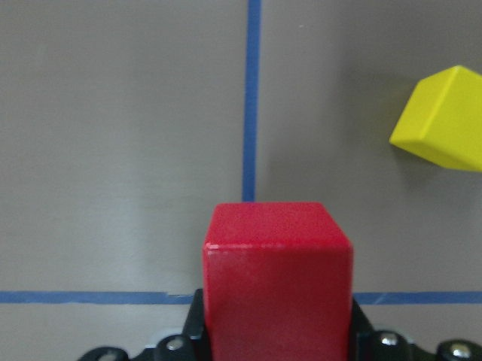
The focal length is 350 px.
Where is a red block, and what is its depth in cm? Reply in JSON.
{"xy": [279, 259], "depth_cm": 13.4}
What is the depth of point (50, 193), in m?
0.27
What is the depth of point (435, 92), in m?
0.23
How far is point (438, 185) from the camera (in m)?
0.26
